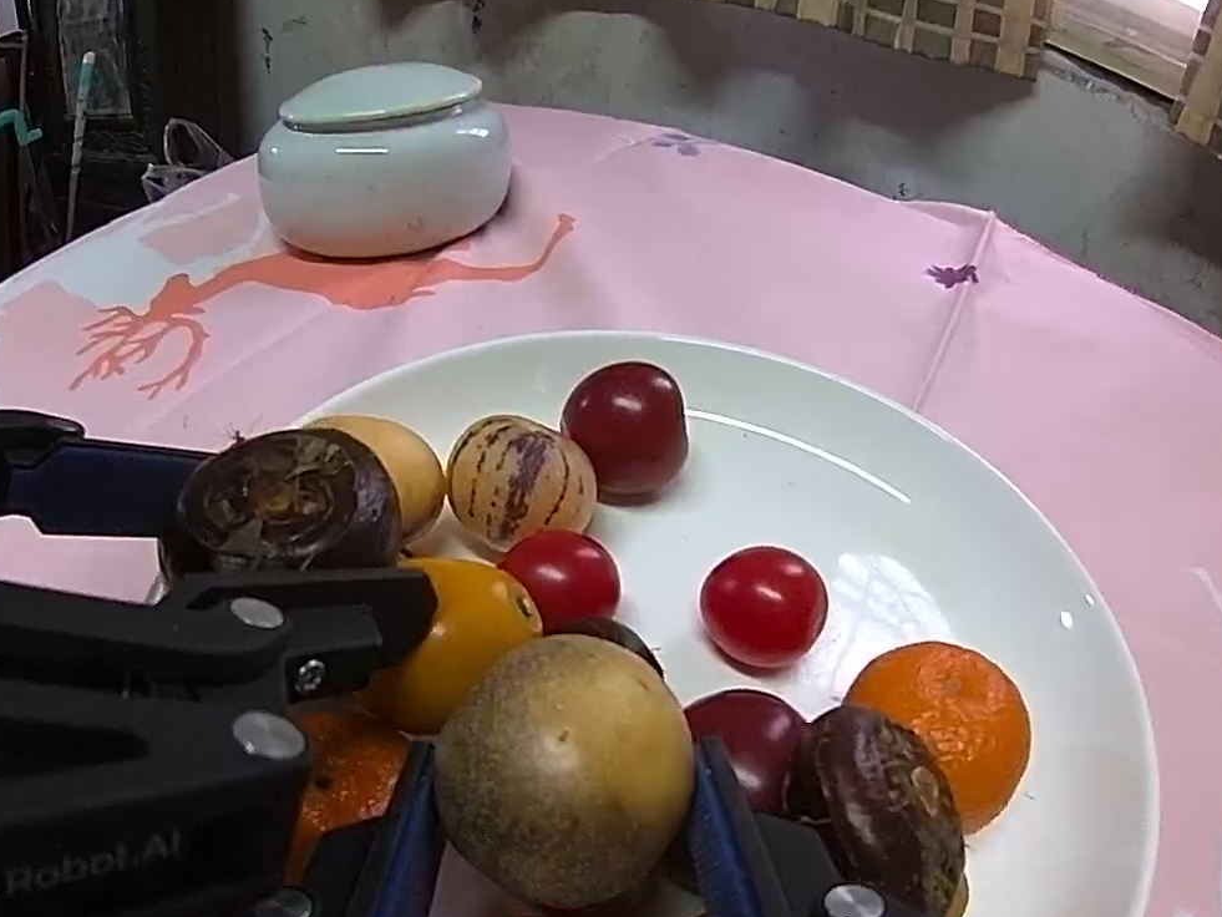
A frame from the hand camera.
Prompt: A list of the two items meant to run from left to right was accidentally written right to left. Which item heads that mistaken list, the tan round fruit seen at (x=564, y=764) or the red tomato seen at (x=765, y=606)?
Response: the red tomato

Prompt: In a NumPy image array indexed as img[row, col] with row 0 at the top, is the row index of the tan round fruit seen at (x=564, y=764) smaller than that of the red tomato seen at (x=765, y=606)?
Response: no

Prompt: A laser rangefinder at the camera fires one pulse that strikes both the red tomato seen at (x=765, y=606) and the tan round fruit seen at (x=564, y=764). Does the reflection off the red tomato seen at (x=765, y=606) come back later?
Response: yes

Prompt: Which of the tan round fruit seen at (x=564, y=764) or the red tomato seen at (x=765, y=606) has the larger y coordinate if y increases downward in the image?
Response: the tan round fruit

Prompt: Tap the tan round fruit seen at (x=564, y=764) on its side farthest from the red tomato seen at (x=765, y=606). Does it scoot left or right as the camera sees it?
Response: right

